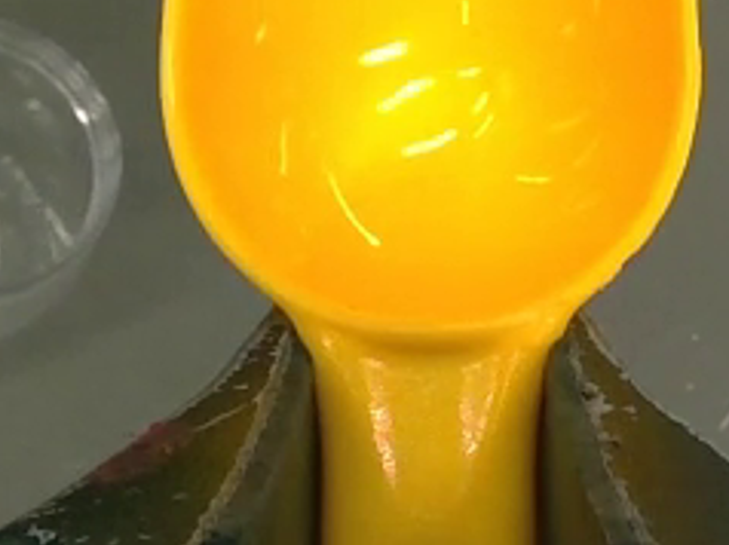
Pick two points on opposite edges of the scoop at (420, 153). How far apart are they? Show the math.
Physical size ≈ 5.4 cm
Endpoints: (173, 153), (684, 153)
Size in pixels = 684 - 173 = 511 px
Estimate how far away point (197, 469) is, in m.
0.092
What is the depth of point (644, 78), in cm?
13.3
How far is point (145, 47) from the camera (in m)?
0.414
